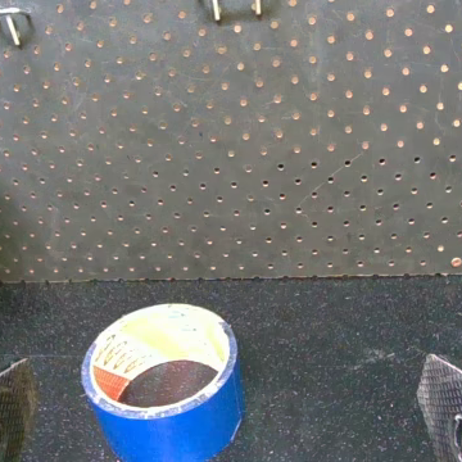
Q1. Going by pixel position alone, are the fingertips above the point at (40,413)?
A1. Yes.

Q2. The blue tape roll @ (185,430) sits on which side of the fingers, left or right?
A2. Left.

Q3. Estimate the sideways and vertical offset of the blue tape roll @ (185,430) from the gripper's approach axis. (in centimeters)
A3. Left by 2.4 centimeters, then down by 11.9 centimeters.

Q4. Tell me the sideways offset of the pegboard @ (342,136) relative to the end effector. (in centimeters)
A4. Right by 8.0 centimeters.

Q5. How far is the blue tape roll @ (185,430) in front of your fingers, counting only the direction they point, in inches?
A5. 2.8 inches.

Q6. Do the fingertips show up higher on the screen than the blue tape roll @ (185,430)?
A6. Yes.

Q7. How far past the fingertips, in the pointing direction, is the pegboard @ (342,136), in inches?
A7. 9.4 inches.

